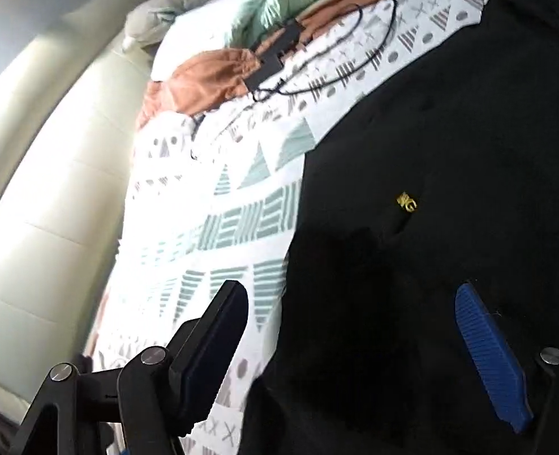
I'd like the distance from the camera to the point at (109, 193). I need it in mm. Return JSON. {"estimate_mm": 926}
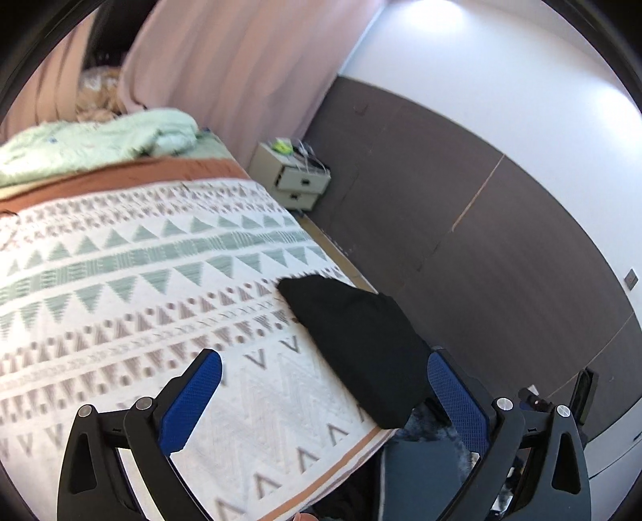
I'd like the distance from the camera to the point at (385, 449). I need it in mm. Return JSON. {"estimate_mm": 603}
